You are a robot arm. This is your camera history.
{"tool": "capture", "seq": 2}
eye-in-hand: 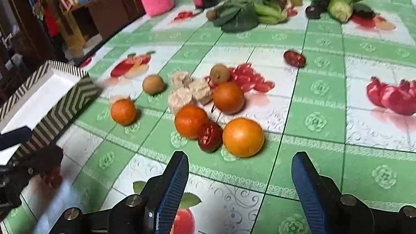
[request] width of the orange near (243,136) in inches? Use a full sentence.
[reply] To fit around the orange near (243,136), the fingers should spread 1.4 inches.
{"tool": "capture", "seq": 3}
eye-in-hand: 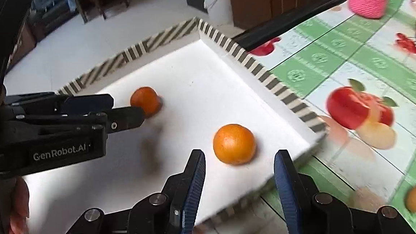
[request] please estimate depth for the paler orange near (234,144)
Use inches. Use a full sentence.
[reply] In camera coordinates, the paler orange near (234,144) has a depth of 6.6 inches.
